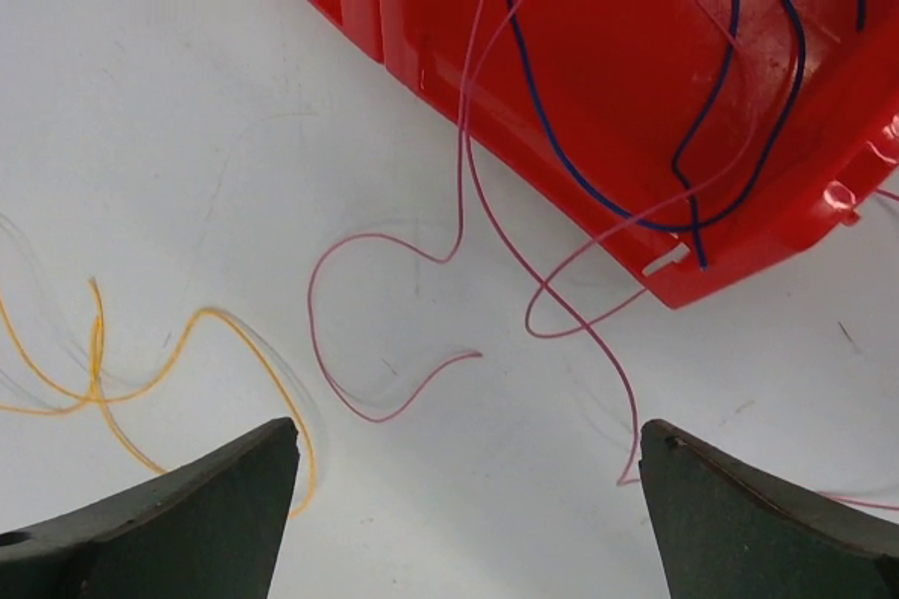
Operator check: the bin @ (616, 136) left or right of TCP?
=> Going by the photo, right.
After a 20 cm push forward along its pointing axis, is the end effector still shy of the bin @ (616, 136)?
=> no
